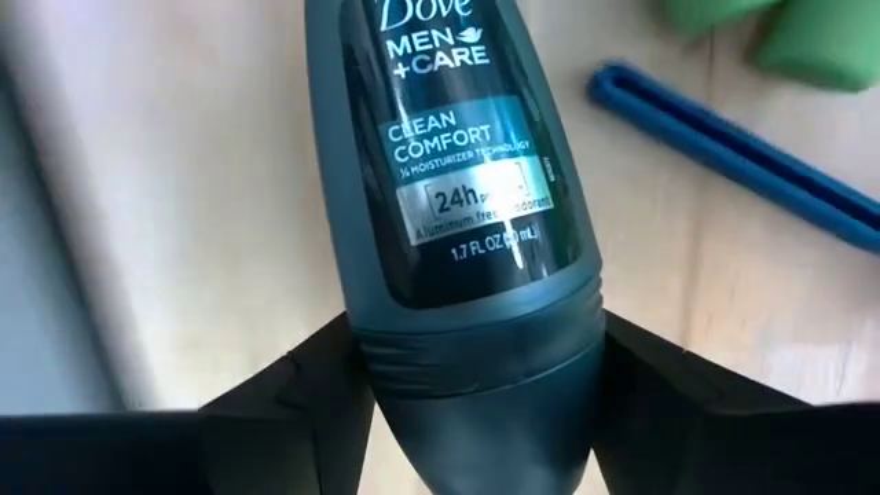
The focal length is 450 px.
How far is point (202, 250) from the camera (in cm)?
14.5
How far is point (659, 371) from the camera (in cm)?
6.7
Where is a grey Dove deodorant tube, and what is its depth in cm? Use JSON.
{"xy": [461, 180], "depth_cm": 6.6}
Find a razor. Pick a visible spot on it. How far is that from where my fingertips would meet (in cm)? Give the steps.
Where the fingertips would meet: at (481, 322), depth: about 10.9 cm
Razor: at (729, 153), depth: about 11.1 cm
Forward = object depth - fingertip depth = 11.1 - 10.9 = 0.2 cm
Right of the fingertips: about 6.3 cm
Down from the fingertips: about -4.2 cm
Distance = sqrt(forward^2 + right^2 + down^2) = sqrt(0.2^2 + 6.3^2 + (-4.2)^2) = 7.6 cm
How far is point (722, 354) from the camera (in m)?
0.13
